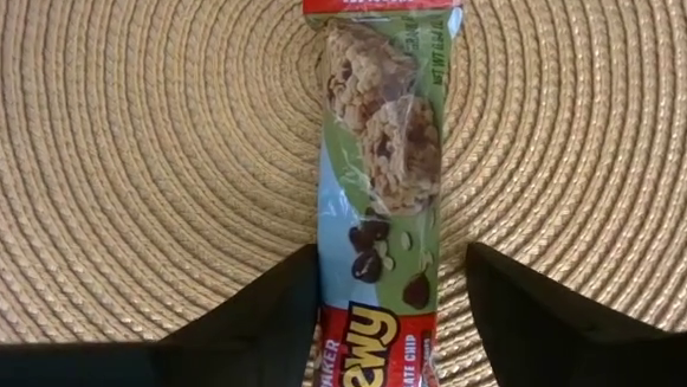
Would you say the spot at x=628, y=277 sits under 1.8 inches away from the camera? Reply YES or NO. NO
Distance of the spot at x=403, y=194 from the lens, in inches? Around 3.6 inches
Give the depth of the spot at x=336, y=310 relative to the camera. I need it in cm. Around 9.5 centimeters
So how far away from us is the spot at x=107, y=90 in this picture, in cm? Around 10.9 centimeters
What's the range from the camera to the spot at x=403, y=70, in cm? Around 9.2 centimeters
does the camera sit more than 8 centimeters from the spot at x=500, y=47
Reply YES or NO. YES
